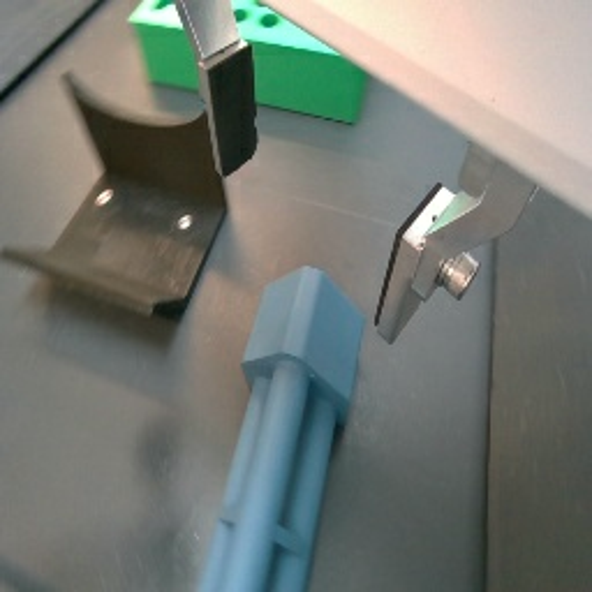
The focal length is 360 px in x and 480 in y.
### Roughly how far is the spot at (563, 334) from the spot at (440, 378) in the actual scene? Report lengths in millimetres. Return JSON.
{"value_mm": 68}

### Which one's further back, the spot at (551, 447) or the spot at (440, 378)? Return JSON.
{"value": "spot at (440, 378)"}

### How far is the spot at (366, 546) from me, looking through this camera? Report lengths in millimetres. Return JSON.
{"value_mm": 190}

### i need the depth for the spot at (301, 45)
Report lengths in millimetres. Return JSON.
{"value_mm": 318}

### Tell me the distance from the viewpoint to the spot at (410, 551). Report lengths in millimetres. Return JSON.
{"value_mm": 188}

